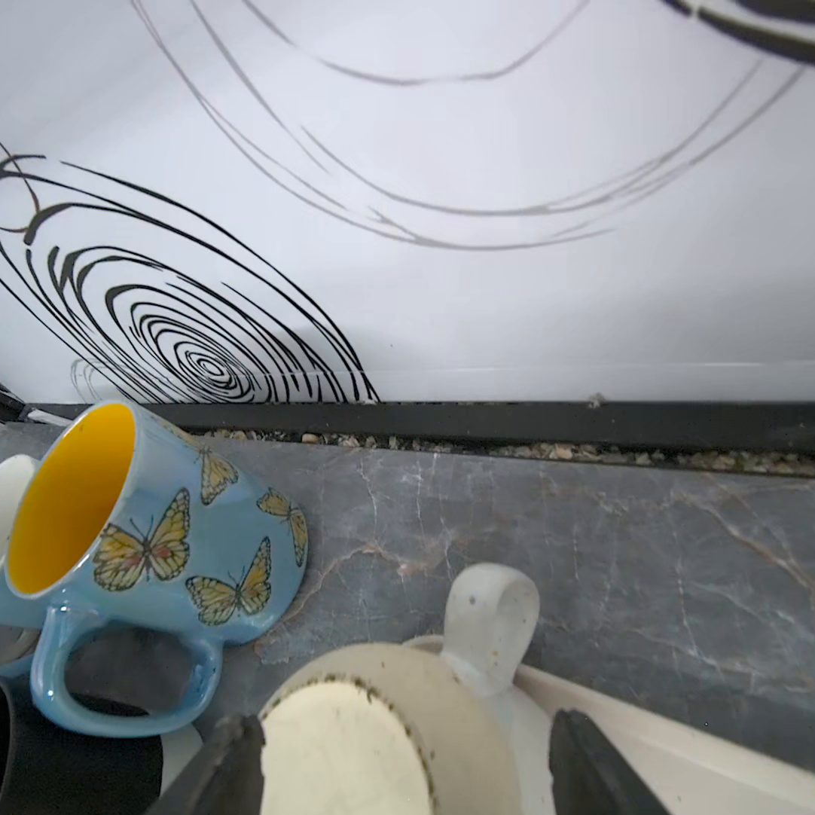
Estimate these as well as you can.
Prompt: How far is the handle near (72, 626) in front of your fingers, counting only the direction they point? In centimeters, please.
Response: That'd be 9.2 centimeters.

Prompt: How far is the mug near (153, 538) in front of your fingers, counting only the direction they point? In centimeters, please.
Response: That'd be 10.7 centimeters.

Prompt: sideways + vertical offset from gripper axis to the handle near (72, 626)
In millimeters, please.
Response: It's 132 millimeters left and 64 millimeters down in the gripper's frame.

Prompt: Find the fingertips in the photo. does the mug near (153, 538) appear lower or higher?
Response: In the photo, the mug near (153, 538) appears higher than the fingertips.

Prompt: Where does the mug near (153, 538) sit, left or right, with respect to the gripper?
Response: For the mug near (153, 538), it's left.

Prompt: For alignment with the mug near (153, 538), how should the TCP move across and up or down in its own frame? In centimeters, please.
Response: In the gripper frame, pointing the fingers straight at the mug near (153, 538) calls for a shift of 10.0 centimeters left and 3.5 centimeters down.

